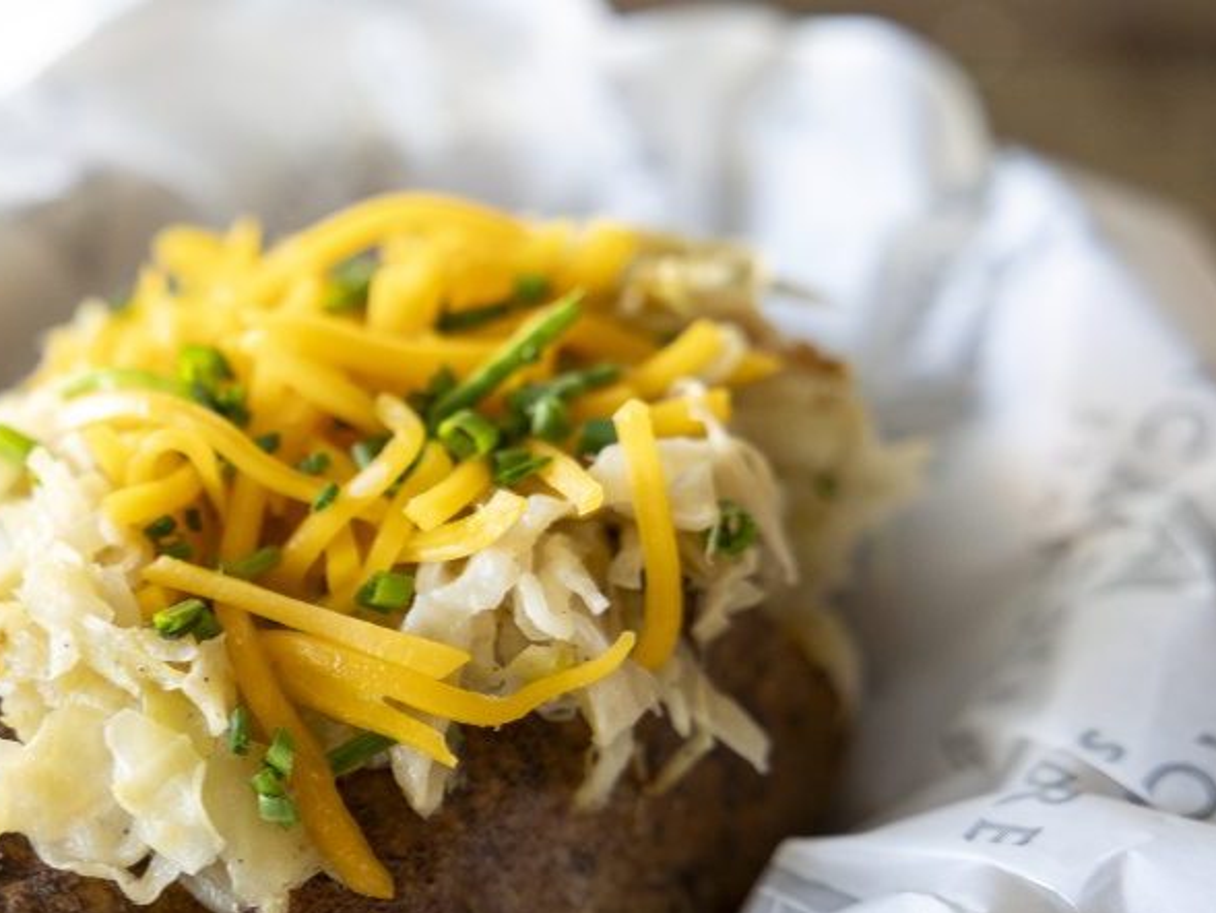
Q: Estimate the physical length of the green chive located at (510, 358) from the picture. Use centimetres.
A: 1.8
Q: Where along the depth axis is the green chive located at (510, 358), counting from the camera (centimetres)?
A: 27.9
